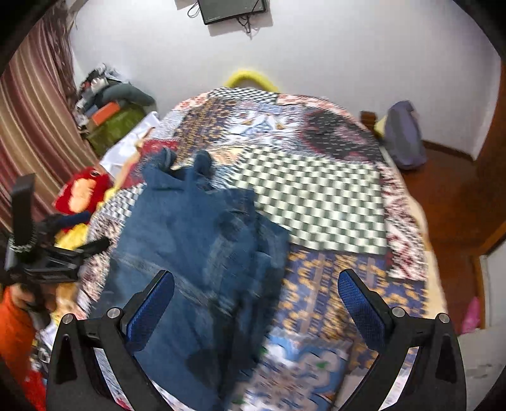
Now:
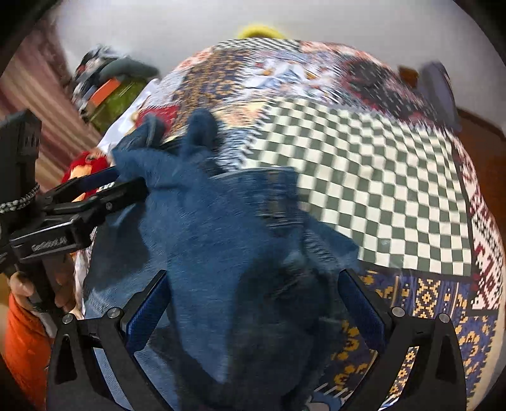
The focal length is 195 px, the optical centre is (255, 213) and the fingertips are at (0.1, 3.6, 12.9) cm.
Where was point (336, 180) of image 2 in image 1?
[283, 199]
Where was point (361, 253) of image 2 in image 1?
[296, 240]
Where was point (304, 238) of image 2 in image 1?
[257, 225]
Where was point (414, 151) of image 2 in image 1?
[343, 179]
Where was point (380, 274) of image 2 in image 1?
[309, 252]
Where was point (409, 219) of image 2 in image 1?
[332, 221]
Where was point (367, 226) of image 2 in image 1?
[302, 226]
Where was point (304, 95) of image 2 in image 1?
[269, 144]
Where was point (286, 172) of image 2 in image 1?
[250, 190]
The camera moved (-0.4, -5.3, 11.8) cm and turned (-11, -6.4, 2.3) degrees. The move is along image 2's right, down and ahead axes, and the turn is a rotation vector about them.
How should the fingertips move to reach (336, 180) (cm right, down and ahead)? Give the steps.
In image 1: (283, 199)
Lens distortion: too large to triangulate
Depth by eye ≈ 18.4 cm
Right of the camera ≈ 8.2 cm
Down from the camera ≈ -3.3 cm
Offset = (right, down, depth) − fingertips = (8.2, -3.3, 18.4) − (0.1, 3.6, 12.9) = (8.1, -6.9, 5.5) cm
Between the fingers? no
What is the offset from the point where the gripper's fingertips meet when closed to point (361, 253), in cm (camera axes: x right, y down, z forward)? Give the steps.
In image 1: (296, 240)
Lens distortion: large, but it has little effect on this depth
Without the rotation = (296, 240) rotated by (11, 6.4, -2.3) degrees = (319, 200)
Disparity in y = 200 − 253 = -53 px
Pixels from centre = 200 − 213 = -13 px
Depth = (focal length × move down − pixels from centre × move ahead) / disparity = (195 × (-5.3) − (-13) × 11.8) / (-53) = (-1033.5 − (-153.4)) / (-53) = -880.1 / (-53) = 16.6 cm
Right of the camera ≈ 10.3 cm
Down from the camera ≈ 3.9 cm
Offset = (right, down, depth) − fingertips = (10.3, 3.9, 16.6) − (0.1, 3.6, 12.9) = (10.2, 0.3, 3.7) cm
Between the fingers? no
